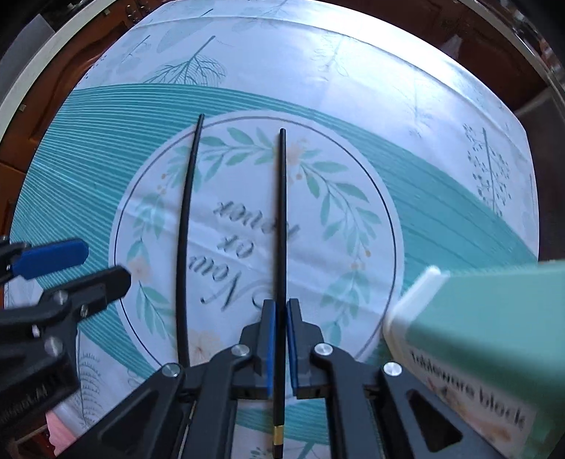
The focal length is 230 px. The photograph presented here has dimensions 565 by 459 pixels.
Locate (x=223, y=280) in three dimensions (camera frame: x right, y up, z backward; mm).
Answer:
(-35, -30, -127)

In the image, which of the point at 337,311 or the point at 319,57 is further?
the point at 319,57

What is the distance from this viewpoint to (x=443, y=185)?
0.139m

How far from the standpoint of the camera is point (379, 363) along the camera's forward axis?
118 millimetres

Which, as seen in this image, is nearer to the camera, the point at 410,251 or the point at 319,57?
the point at 410,251

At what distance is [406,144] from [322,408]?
0.198 m

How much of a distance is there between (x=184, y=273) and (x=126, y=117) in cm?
15.5

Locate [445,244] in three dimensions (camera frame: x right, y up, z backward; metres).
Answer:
(0.118, -0.009, -0.132)

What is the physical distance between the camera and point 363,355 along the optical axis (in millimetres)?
119

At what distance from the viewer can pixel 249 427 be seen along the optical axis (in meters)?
0.109

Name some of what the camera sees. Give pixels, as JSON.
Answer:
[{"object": "box", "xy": [500, 325]}]

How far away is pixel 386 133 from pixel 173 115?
0.536 feet

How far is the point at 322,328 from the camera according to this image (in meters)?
0.122

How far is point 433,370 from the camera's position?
73 mm

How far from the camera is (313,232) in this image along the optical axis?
0.132 m

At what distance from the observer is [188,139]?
14.2 centimetres

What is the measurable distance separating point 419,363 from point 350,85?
7.91 inches
